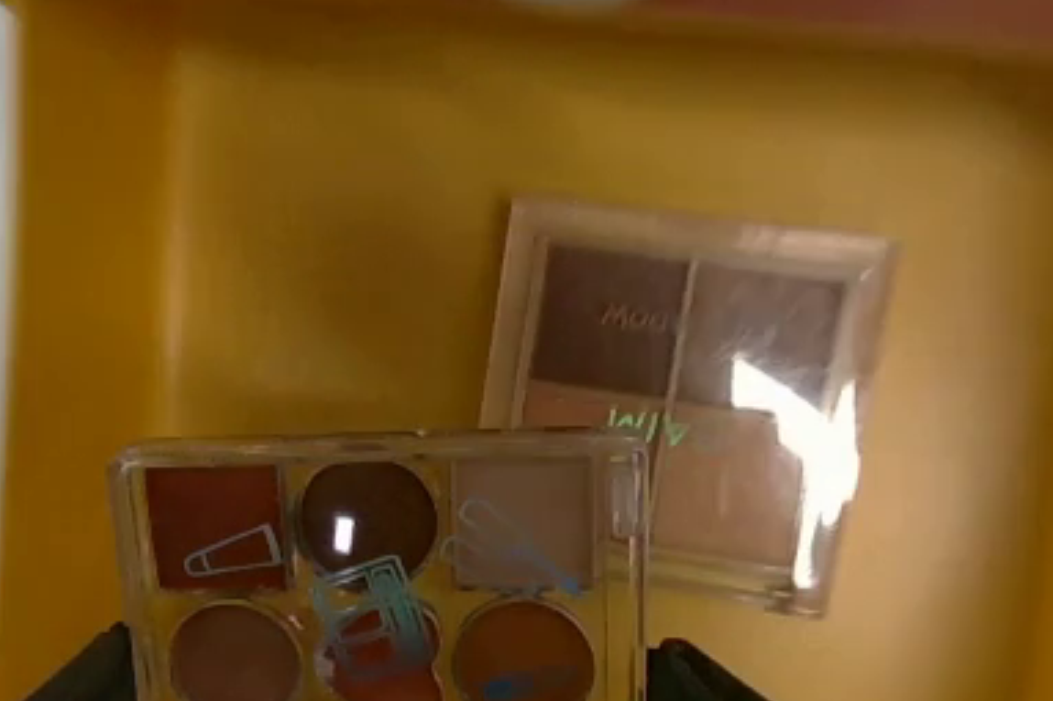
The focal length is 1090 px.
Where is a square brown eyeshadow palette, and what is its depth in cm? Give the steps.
Pixel: (386, 625)
Edge pixels: (138, 661), (641, 661)
Size in pixels = 641 - 138 = 503 px
True size ≈ 6.2 cm
Depth = focal length · true size / size in pixels = 1090 · 6.2 / 503 = 13.4 cm
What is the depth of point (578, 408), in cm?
20.3
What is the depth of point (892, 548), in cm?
20.0
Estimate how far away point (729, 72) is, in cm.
19.4
